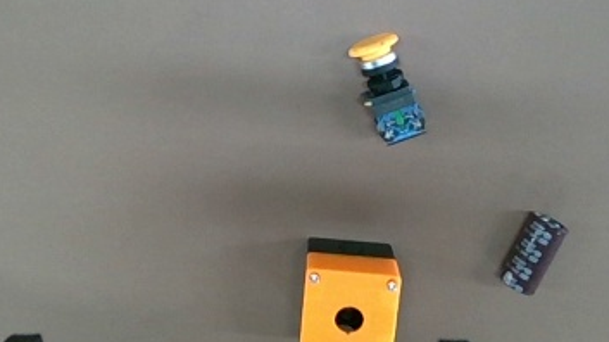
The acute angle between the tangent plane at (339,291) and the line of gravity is 88 deg.
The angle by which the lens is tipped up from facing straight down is 17 deg.
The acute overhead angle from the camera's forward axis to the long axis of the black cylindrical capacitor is 21 deg.
